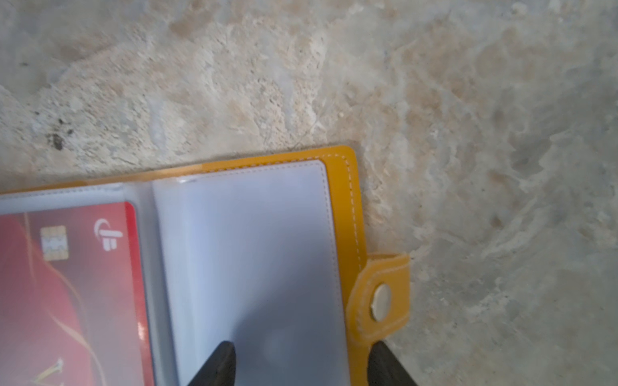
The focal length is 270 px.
The camera is separated from point (x=287, y=366) by 9.9 centimetres.
Point (x=463, y=329) has a depth from the camera of 11.4 centimetres.
Measured from the camera, point (x=91, y=141) is 10.1 centimetres away.
